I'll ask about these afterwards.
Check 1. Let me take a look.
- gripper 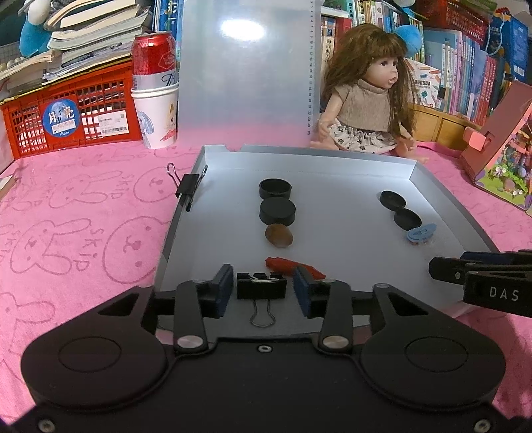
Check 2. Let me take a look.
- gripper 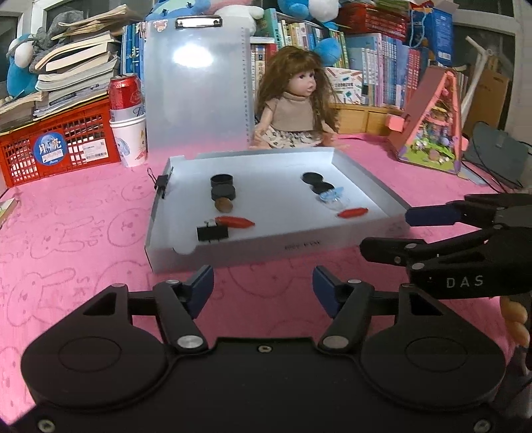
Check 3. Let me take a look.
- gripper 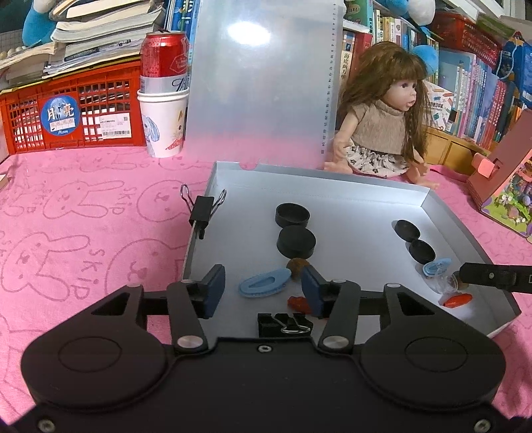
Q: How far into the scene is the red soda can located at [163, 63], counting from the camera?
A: 25.6 cm
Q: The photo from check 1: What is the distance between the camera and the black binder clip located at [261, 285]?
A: 15.9 cm
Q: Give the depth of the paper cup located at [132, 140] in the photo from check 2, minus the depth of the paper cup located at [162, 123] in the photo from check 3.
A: 10.9 cm
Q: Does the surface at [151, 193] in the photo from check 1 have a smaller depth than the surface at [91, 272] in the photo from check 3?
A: No
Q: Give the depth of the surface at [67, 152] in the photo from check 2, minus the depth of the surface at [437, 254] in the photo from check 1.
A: 21.5 cm
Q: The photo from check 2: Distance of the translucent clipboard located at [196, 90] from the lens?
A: 45.1 cm
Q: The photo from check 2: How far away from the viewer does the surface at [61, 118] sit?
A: 36.9 cm
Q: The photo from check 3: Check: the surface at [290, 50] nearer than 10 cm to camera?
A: No
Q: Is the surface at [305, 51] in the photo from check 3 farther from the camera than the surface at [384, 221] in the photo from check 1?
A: Yes
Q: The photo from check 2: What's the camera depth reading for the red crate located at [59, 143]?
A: 40.5 cm
